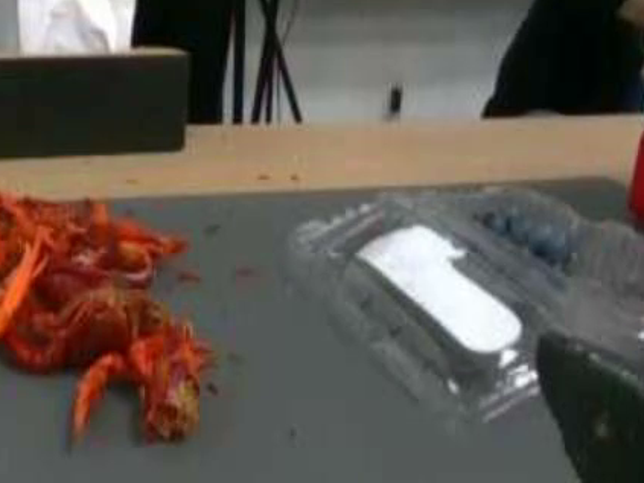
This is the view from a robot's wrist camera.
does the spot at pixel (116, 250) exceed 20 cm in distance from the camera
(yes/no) yes
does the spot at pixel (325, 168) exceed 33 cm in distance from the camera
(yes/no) yes
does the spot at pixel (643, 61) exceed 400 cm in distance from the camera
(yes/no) no
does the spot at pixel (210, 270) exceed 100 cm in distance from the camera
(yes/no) no
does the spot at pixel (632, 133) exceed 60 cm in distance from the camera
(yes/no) yes
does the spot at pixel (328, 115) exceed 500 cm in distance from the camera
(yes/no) no
